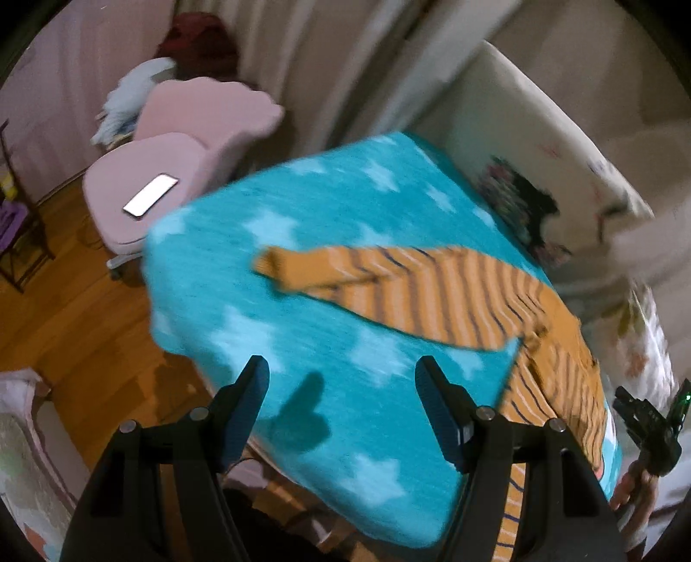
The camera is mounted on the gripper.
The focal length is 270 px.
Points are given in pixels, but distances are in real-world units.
| line length the point at column 350, row 475 to the point at column 432, row 416 | 6 inches |
| the point at column 322, row 474–the point at column 558, row 225 distance | 19 inches |
| nearer the camera, the point at column 354, row 69 or the point at column 432, row 416 | the point at column 432, row 416 |
| farther from camera (the point at column 558, row 225 vs the point at column 492, row 341) | the point at column 558, row 225 |
| camera depth of the point at column 350, row 475 | 7 inches |
